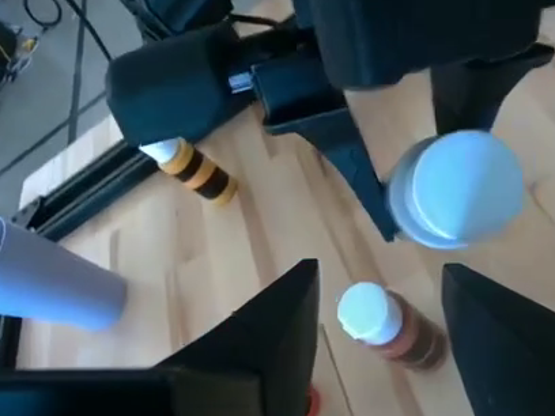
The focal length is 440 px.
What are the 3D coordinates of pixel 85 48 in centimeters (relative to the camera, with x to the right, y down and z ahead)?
(-138.6, -116.8, 341.3)

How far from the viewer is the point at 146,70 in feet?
0.46

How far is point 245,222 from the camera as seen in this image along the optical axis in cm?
42.7

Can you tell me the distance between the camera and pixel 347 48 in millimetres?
83

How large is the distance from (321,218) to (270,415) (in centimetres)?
31.5

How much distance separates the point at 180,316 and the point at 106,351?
93mm

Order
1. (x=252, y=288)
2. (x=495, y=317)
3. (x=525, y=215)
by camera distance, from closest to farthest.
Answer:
(x=495, y=317), (x=525, y=215), (x=252, y=288)

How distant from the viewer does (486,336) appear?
0.252 feet

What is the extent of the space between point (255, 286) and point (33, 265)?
0.18m

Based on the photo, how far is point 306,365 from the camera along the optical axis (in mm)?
91

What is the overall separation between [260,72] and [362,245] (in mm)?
224

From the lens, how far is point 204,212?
467 mm

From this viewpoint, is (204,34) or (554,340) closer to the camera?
(554,340)

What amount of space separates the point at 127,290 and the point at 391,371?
0.984 feet

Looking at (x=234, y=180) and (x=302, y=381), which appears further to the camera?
(x=234, y=180)

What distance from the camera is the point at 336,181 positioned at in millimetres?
385

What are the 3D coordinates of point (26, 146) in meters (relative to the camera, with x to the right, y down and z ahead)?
(-1.616, -0.405, 3.111)

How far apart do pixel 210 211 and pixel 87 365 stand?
7.46 inches

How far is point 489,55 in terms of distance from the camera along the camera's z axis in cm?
8.4

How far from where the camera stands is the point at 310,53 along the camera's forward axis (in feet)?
0.46

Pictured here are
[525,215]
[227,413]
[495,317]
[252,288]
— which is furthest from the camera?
[252,288]

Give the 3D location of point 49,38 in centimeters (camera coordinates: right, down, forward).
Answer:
(-188.5, -142.0, 395.2)

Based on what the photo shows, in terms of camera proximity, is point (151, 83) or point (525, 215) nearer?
point (151, 83)
